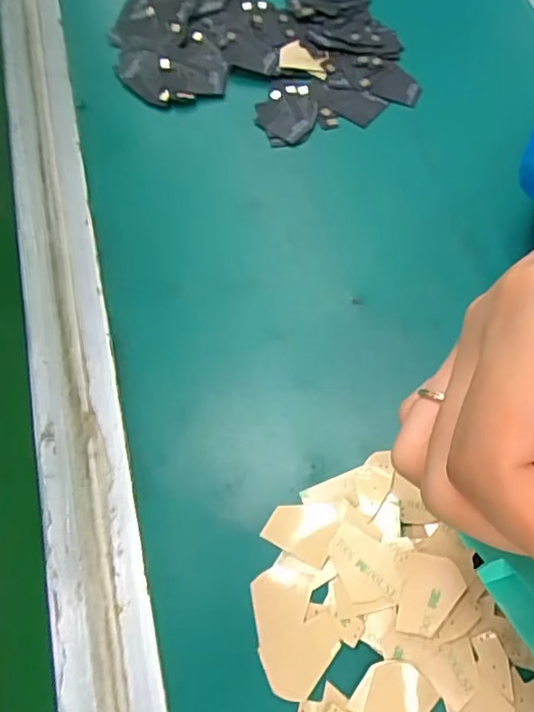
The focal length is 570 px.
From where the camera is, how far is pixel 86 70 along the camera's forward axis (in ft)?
1.261

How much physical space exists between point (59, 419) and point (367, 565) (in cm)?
15.2

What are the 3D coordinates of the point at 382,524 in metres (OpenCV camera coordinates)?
(0.050, 0.070, 0.228)

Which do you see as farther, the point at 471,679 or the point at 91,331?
the point at 91,331

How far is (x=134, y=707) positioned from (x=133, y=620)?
3.0 centimetres

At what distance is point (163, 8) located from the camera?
0.397 m

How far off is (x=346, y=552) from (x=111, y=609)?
0.093 m

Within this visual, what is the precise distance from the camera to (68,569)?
0.814 ft

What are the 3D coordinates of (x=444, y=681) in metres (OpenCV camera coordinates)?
(0.068, 0.123, 0.200)

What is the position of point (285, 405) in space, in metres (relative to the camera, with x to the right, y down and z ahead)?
(0.012, 0.024, 0.267)

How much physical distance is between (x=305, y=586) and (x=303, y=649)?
23 mm

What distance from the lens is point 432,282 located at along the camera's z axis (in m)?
0.283

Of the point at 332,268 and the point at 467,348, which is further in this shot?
the point at 332,268

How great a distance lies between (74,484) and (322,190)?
195 mm

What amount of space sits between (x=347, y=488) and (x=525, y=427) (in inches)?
5.57

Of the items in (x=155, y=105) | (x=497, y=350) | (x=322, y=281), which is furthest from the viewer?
(x=155, y=105)

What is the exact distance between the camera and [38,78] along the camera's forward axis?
0.390 meters

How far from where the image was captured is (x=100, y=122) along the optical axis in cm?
36.7

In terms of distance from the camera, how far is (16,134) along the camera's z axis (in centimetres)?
37.3

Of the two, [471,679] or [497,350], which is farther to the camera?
[471,679]

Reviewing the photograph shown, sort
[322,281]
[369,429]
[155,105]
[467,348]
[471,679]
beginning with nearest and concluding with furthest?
[467,348]
[471,679]
[369,429]
[322,281]
[155,105]

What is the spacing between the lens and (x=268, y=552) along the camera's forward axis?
236 mm

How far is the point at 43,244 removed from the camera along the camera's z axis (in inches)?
12.97
